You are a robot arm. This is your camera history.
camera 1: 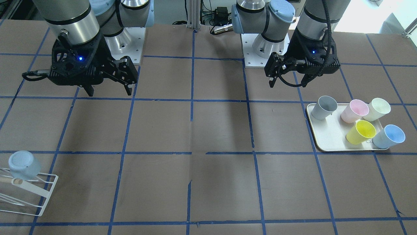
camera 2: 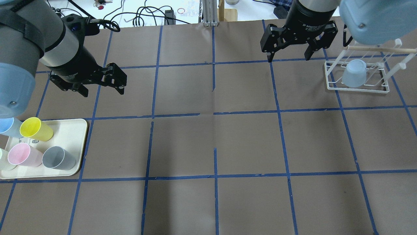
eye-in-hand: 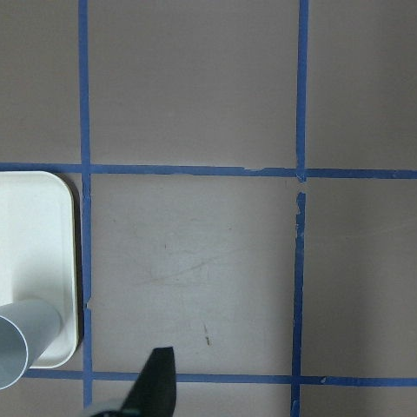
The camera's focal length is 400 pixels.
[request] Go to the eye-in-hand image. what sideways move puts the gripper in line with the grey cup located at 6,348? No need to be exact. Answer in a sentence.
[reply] Relative to the jaws, the side-to-side position of the grey cup located at 6,348 is 12 inches to the left.
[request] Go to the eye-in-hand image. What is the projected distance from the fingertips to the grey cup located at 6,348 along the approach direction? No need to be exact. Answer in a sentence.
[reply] Looking down the gripper's axis, the fingertips are behind the grey cup located at 6,348 by 10 inches.
